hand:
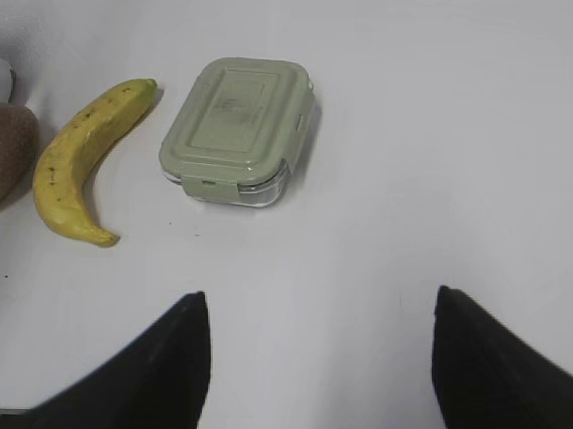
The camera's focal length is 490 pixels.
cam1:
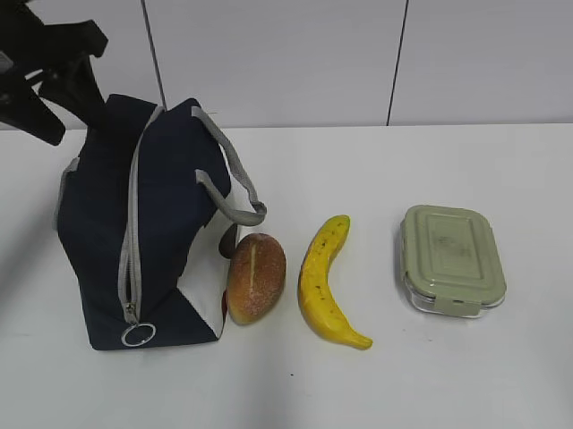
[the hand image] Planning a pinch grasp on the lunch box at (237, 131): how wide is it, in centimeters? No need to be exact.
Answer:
11 centimeters
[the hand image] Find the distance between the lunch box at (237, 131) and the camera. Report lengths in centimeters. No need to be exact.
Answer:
39 centimeters
